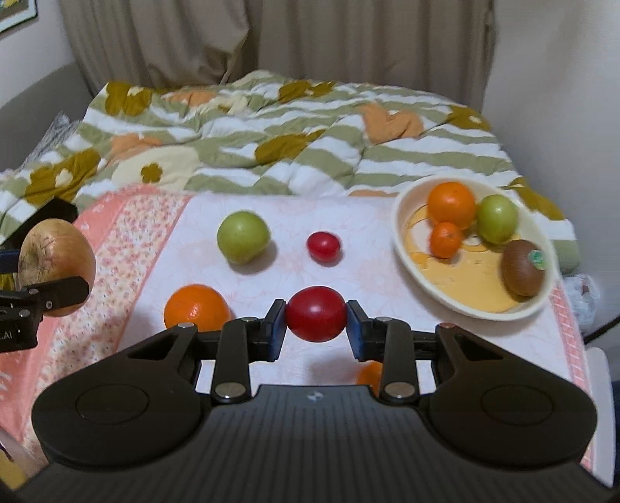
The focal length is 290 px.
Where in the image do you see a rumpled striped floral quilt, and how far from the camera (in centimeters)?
[271, 136], 82.1 centimeters

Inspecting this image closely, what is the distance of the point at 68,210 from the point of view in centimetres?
63.3

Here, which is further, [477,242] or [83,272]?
[477,242]

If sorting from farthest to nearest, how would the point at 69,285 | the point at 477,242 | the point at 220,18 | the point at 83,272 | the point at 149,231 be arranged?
the point at 220,18 → the point at 149,231 → the point at 477,242 → the point at 83,272 → the point at 69,285

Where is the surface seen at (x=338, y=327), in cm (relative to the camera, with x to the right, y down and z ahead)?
(1.1, 4.0, 13.0)

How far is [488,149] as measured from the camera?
74.7cm

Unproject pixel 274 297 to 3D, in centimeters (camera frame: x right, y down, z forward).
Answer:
(-3.8, 5.2, 26.8)

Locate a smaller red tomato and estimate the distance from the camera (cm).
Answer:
(324, 247), 28.2 cm

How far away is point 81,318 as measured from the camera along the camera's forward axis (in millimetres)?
242

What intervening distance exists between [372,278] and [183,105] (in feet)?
3.29

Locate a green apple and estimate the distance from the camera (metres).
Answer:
(497, 219), 0.270 metres

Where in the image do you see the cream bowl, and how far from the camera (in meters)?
(400, 249), 0.257 meters

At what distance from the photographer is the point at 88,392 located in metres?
0.04

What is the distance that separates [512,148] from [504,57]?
1.308 feet

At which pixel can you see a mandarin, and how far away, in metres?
(446, 240), 0.268 metres

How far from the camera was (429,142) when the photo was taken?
0.80 meters

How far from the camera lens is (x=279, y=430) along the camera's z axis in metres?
0.05

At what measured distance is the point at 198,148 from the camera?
2.432 feet

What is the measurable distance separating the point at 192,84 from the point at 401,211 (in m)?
1.34

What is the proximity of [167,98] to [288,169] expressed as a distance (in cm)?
69.9

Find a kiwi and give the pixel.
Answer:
(523, 268)

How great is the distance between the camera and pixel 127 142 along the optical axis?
0.79 metres

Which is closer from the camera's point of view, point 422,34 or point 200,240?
point 200,240
